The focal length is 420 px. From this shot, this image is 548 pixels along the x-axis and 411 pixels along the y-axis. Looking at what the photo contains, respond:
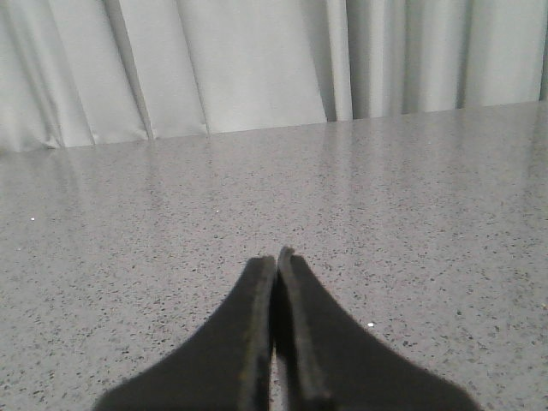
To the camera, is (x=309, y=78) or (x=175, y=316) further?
(x=309, y=78)

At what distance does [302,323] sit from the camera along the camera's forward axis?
0.081 meters

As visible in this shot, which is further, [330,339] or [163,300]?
[163,300]

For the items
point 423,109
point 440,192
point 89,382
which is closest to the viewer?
point 89,382

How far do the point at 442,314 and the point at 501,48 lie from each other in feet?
1.911

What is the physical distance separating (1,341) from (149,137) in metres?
0.453

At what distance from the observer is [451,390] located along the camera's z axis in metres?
0.060

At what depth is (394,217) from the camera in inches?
13.78

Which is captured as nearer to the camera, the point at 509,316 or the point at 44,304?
the point at 509,316

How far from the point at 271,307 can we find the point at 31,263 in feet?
0.995

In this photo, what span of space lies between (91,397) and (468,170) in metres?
0.389

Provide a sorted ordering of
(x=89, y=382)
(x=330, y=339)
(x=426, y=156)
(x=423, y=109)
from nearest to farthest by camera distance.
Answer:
1. (x=330, y=339)
2. (x=89, y=382)
3. (x=426, y=156)
4. (x=423, y=109)

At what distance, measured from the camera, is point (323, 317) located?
0.083 metres

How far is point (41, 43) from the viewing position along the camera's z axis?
60.4 centimetres

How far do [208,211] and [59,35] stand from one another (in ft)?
1.290

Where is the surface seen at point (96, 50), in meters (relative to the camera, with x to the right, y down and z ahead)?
(-0.255, -0.194, 0.606)

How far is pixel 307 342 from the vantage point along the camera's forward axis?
7.4 centimetres

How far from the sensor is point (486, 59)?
2.236 feet

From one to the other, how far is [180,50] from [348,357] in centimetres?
61.5

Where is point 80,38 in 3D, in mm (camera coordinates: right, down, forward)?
(-275, -208, 597)

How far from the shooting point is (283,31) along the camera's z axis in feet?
2.027

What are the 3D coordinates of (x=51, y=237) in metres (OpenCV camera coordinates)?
(-0.198, 0.045, 0.376)

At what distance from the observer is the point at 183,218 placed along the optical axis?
1.268 ft
